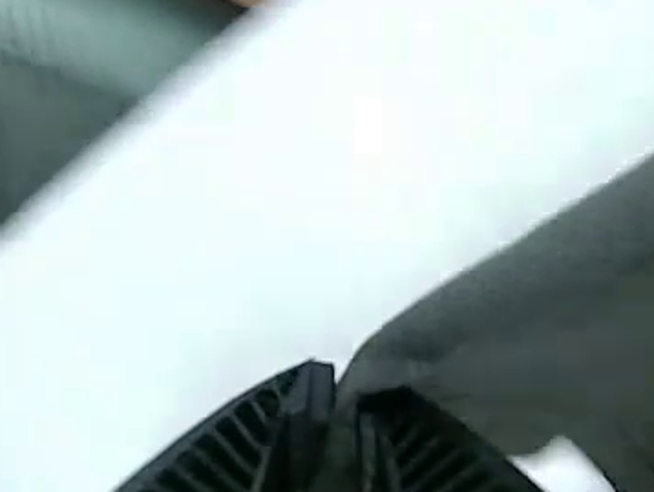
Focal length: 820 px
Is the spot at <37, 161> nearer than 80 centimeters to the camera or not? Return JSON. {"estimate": false}
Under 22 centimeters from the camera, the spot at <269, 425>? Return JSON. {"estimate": true}
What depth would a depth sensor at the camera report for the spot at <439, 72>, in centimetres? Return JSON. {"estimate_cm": 30.6}
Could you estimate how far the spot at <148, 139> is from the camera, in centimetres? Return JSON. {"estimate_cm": 39.9}
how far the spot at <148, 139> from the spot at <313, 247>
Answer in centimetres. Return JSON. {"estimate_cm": 12.0}
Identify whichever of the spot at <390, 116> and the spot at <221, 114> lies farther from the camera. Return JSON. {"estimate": "spot at <221, 114>"}
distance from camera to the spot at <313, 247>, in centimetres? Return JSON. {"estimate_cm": 32.4}
